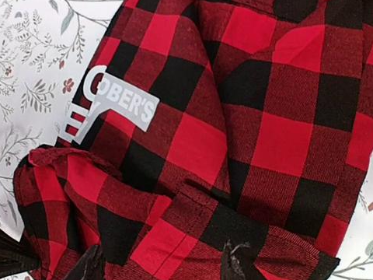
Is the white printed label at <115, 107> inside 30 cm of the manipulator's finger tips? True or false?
True.
